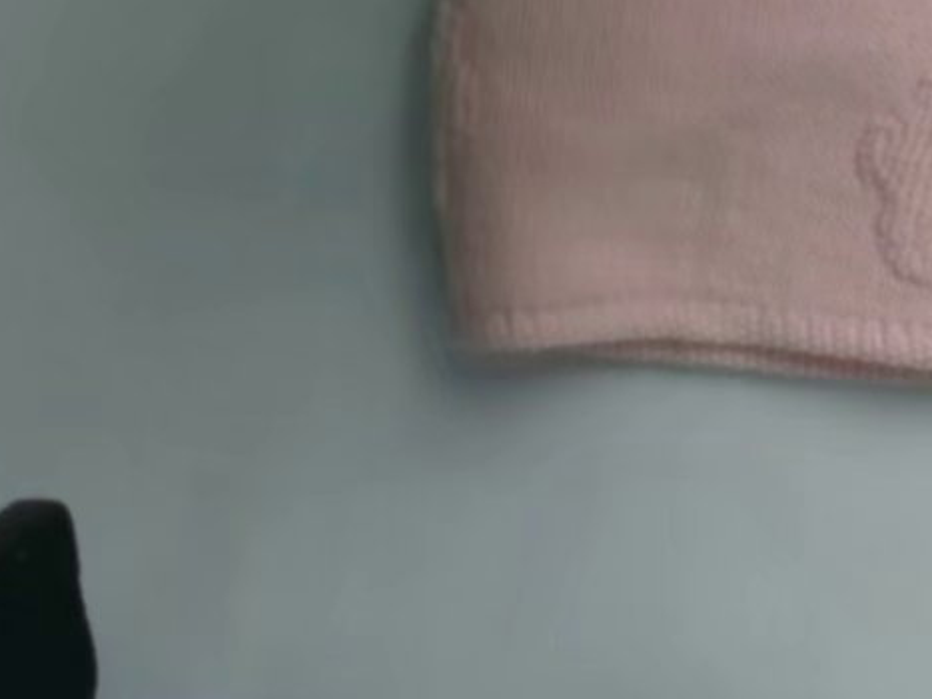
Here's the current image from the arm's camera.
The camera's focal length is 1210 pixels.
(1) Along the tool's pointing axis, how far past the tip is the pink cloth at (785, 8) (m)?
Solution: 0.071 m.
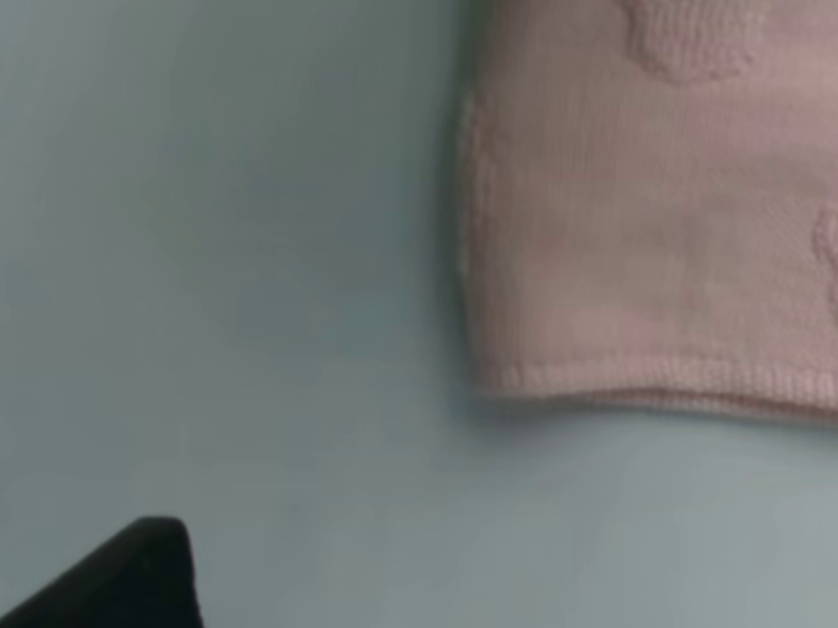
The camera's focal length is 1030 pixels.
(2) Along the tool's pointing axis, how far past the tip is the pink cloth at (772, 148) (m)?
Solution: 0.071 m.
